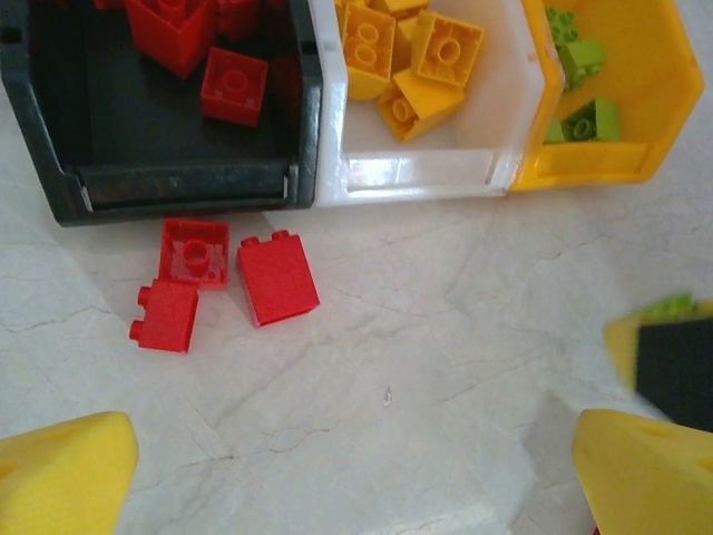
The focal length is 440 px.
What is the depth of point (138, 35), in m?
0.233
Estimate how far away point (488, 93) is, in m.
0.259
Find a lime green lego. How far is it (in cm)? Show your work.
Position in the image: (595, 122)
Opposite edges: (565, 119), (618, 119)
Span in the image = 618 - 565 = 53 px
Actual span: about 3.5 cm
Depth = focal length * actual span / span in the image = 440 * 3.5 / 53 = 29.1 cm
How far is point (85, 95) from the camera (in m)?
0.230
